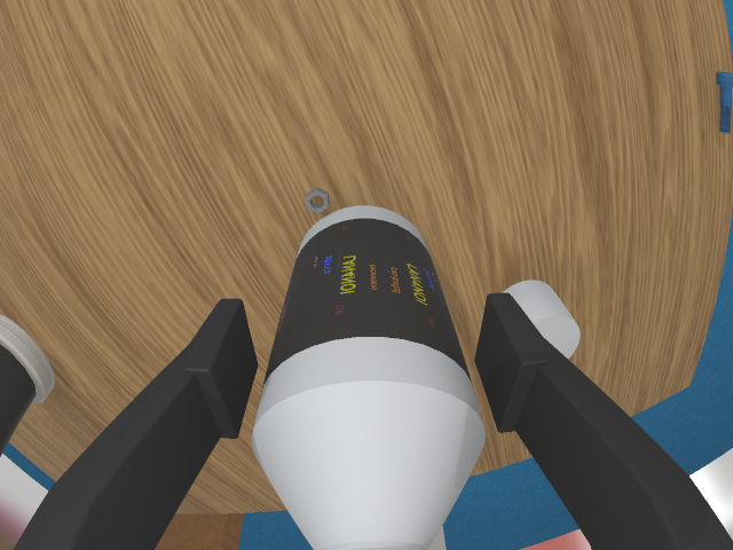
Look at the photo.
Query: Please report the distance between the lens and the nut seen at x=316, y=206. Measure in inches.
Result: 6.5
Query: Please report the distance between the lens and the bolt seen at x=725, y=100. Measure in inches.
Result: 4.8
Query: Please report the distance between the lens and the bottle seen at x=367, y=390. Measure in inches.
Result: 3.1
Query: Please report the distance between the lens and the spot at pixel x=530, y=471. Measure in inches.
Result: 79.1
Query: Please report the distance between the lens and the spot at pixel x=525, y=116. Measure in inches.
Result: 5.8
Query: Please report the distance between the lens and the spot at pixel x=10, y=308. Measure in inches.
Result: 7.8
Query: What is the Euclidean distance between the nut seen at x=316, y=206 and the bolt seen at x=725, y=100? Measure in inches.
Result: 9.3
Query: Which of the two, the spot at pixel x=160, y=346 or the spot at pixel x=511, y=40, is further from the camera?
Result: spot at pixel x=160, y=346
